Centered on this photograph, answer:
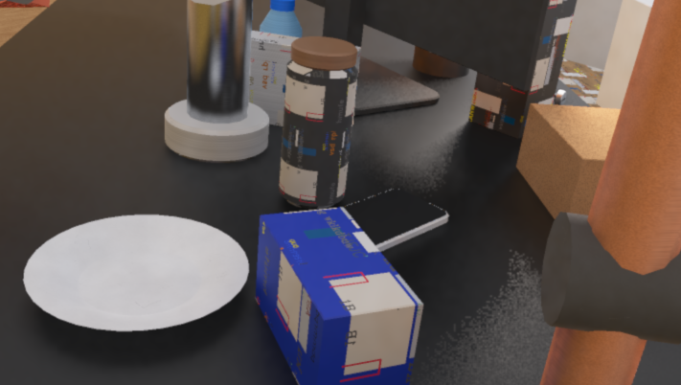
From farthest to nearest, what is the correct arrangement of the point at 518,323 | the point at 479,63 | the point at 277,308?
the point at 479,63
the point at 518,323
the point at 277,308

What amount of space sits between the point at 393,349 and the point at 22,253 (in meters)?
0.304

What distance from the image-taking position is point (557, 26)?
2.817 feet

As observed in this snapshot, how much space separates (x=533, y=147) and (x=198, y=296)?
1.321ft

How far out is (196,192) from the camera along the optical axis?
681 millimetres

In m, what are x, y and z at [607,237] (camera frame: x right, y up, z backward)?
(0.116, -0.020, -0.318)

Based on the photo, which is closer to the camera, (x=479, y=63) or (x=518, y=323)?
(x=518, y=323)

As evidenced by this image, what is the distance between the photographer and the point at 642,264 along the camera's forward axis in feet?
1.034

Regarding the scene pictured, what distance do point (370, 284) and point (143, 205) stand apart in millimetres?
286

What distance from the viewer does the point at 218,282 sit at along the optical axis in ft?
1.752

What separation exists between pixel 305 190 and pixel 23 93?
41.3 cm

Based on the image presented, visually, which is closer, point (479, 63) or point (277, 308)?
point (277, 308)

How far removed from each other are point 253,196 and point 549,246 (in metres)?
0.371

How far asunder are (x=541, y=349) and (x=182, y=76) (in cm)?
64.0

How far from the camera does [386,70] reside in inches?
41.97

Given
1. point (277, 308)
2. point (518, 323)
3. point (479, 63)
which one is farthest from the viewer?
point (479, 63)

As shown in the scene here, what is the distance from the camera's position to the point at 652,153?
0.961 feet

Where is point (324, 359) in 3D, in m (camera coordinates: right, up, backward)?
(-0.009, -0.095, -0.419)

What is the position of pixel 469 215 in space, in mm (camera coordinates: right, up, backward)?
(122, -22, -693)

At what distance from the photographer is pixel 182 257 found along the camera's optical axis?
0.572 metres

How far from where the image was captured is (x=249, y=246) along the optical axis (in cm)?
60.4

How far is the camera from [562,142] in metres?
0.693
